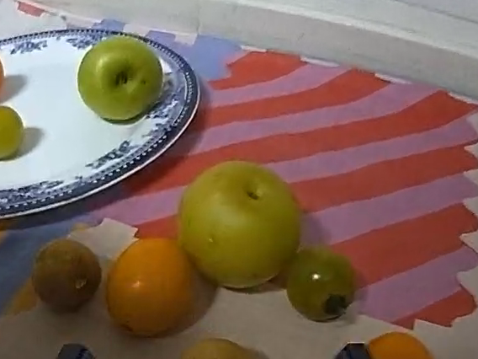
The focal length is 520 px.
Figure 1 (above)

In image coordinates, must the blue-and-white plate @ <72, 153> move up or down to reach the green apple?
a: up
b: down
b
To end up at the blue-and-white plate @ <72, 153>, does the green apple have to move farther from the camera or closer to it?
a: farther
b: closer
a
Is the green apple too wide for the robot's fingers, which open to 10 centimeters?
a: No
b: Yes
a
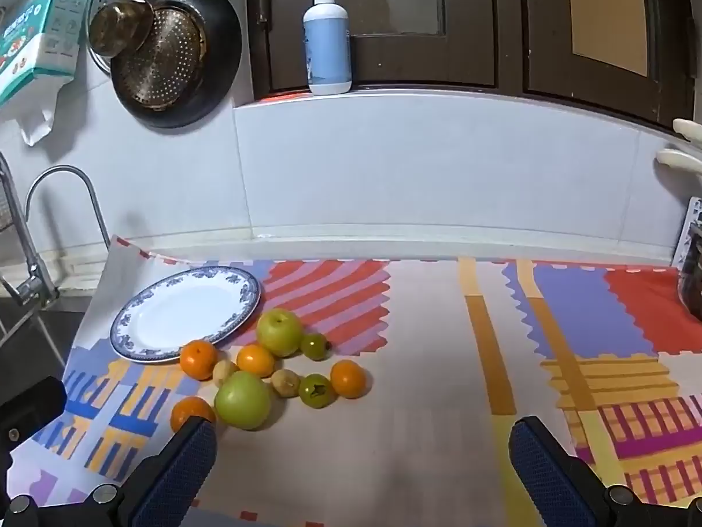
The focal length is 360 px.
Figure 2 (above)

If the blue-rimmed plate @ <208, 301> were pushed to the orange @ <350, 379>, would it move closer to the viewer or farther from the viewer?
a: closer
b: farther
a
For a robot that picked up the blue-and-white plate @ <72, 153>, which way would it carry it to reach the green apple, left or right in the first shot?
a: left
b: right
b
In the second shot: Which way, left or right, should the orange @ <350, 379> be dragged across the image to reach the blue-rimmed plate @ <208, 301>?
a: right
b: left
b
